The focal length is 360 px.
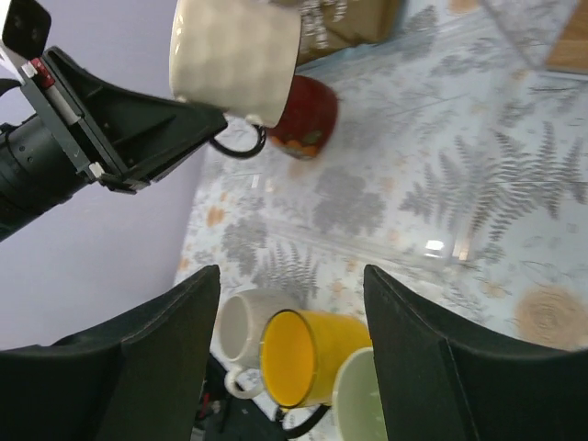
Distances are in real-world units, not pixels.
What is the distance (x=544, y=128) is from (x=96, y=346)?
326mm

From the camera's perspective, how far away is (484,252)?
294 millimetres

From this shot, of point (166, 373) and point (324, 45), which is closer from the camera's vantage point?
point (166, 373)

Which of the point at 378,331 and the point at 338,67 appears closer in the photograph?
the point at 378,331

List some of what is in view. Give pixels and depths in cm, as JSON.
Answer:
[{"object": "red mug", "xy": [309, 115], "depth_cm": 45.5}]

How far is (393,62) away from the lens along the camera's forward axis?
41.6 centimetres

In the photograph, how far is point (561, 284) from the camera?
9.78 inches

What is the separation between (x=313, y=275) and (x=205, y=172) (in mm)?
462

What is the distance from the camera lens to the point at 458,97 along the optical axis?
34.0 cm

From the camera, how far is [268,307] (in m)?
0.41

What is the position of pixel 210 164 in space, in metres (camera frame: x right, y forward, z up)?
(-0.186, 0.802, 0.133)

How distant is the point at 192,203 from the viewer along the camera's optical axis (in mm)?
891

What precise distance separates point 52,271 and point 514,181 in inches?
32.44

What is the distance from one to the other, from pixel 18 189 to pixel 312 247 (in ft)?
1.03

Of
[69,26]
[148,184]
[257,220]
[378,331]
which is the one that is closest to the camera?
[378,331]

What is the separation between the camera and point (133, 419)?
0.07m

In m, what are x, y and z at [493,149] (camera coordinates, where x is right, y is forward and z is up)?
(0.170, 0.304, 0.064)

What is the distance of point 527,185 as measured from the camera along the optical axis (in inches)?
10.95
